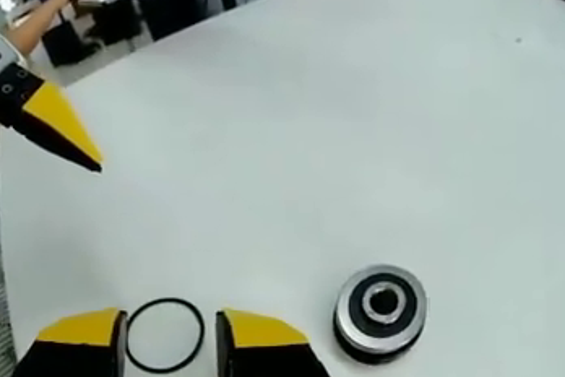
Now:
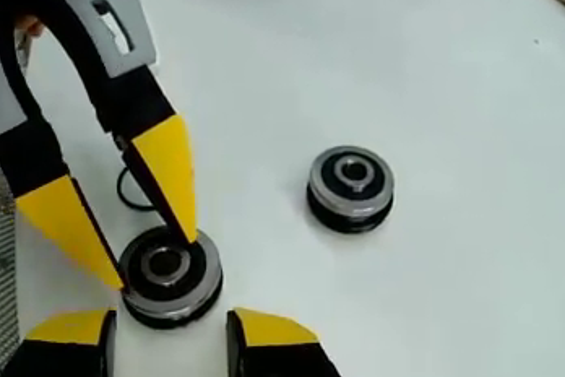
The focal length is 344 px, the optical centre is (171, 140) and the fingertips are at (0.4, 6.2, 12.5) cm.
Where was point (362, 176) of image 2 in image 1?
[393, 307]
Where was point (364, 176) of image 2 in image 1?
[395, 307]
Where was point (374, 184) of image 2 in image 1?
[405, 314]
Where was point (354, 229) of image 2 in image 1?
[385, 360]
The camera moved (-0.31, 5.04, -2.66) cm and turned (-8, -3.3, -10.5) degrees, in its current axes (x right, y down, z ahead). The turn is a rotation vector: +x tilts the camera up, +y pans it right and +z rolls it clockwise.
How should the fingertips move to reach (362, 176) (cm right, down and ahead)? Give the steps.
Same point in image 1: (393, 307)
Lens distortion: too large to triangulate
Depth by eye ≈ 13.7 cm
Right of the camera ≈ 8.6 cm
Down from the camera ≈ 1.6 cm
From the fingertips = (right, down, depth) − fingertips = (8.6, 1.6, 13.7) − (0.4, 6.2, 12.5) = (8.2, -4.6, 1.2) cm
Would the fingertips close on that exact spot? no
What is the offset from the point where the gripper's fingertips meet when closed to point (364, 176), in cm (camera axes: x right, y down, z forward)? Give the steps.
Same point in image 1: (395, 307)
Lens distortion: too large to triangulate
Depth by eye ≈ 13.7 cm
Right of the camera ≈ 8.7 cm
Down from the camera ≈ 1.6 cm
From the fingertips = (right, down, depth) − fingertips = (8.7, 1.6, 13.7) − (0.4, 6.2, 12.5) = (8.3, -4.6, 1.2) cm
Would the fingertips close on that exact spot? no
